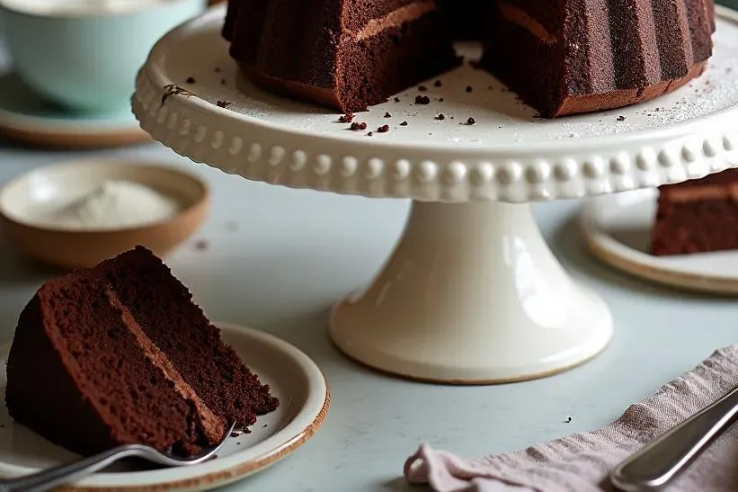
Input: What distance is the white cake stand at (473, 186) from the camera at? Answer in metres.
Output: 0.886 metres
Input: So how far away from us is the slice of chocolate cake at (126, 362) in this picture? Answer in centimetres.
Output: 91.1 centimetres
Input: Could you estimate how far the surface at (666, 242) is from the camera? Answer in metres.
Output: 1.081 metres
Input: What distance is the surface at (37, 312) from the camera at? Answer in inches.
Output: 35.7 inches
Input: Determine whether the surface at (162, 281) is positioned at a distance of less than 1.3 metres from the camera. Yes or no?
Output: yes
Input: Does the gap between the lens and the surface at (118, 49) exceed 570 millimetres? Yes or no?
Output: yes
